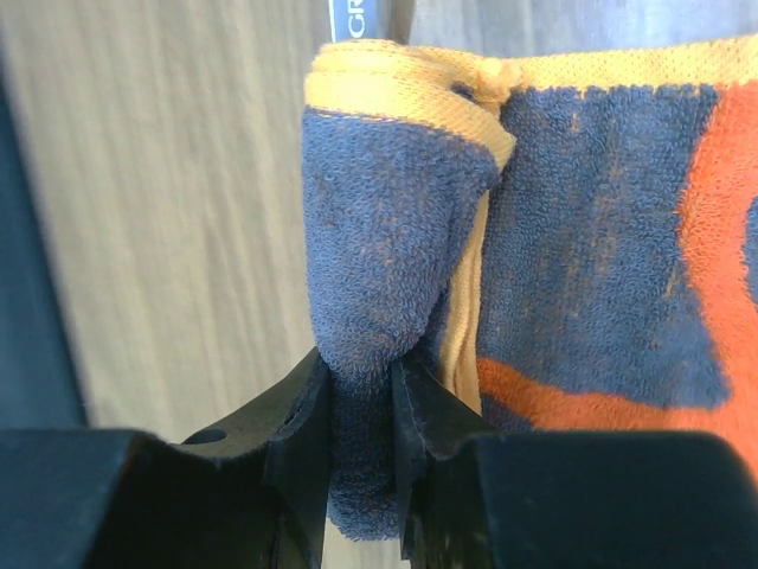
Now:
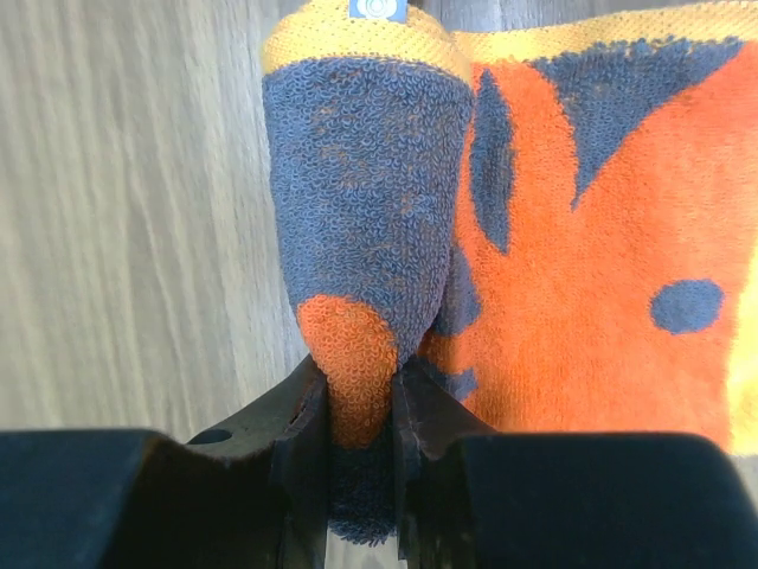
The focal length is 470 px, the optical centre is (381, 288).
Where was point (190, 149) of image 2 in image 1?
[247, 176]
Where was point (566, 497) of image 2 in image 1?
on the gripper
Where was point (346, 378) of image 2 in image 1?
moved
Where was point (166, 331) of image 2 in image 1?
[238, 337]
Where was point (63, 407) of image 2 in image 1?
[170, 394]
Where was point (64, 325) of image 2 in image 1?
[167, 327]
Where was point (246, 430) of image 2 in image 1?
on the gripper
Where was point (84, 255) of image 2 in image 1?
[177, 270]
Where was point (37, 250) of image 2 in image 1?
[146, 265]
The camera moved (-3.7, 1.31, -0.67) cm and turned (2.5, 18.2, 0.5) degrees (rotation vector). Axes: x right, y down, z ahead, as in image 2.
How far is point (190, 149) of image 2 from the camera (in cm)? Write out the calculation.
Same point in image 1: (247, 176)
Lens distortion: small
Corrected for the turn = (247, 176) rotated by (-2.5, -18.2, -0.5) degrees = (64, 184)
Parallax in x = 64 - 190 = -126 px
Pixels from centre = 64 - 381 = -317 px
Depth = (focal length · move right - pixels from centre · move ahead) / parallax = (470 · (-3.7) - (-317) · (-0.67)) / (-126) = (-1739 - 212.39) / (-126) = -1951.39 / (-126) = 15.5 cm
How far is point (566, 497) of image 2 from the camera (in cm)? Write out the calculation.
Same point in image 1: it moves with the camera, so can't triangulate
Depth by eye ≈ 3.1 cm
